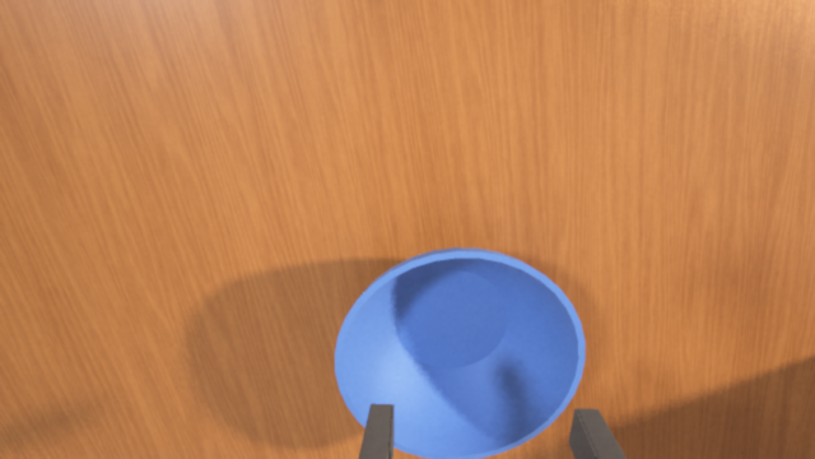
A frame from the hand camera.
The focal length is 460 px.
Seen from the wrist camera, the spot at pixel (80, 434) is offset from the fingertips by 220 mm left.
Lining the jaws up with the spot at pixel (354, 100) requires a translation of 50 mm left and 86 mm up.
The along-axis distance from the fingertips to the bowl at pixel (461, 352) works out to 96 mm.
Centering the tool tip on the spot at pixel (771, 395) calls for a sideways translation of 188 mm right.
The depth of the spot at pixel (80, 434) is 272 mm.
